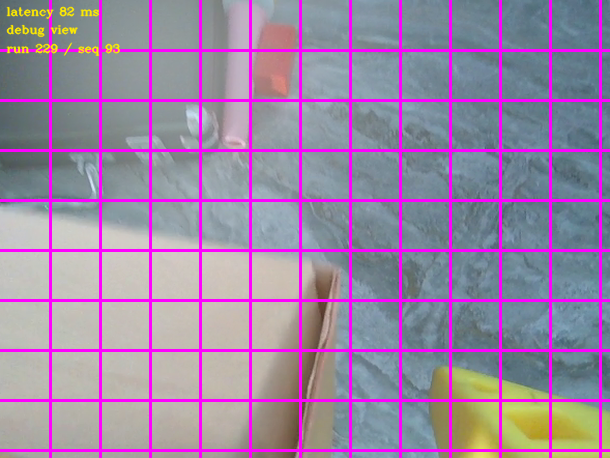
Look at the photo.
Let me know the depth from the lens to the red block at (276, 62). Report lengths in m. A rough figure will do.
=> 0.36
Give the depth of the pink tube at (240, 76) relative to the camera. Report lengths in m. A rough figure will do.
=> 0.36
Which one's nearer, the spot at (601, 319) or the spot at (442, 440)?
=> spot at (442, 440)
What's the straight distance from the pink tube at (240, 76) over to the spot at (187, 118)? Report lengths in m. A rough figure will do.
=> 0.08
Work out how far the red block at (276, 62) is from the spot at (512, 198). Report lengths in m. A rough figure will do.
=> 0.24
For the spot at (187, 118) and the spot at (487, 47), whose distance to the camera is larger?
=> spot at (487, 47)
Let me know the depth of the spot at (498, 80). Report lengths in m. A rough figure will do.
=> 0.39
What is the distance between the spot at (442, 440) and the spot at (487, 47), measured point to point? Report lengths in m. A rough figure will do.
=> 0.42
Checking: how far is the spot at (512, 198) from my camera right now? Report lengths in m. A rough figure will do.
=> 0.35
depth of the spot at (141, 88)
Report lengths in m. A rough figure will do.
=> 0.31
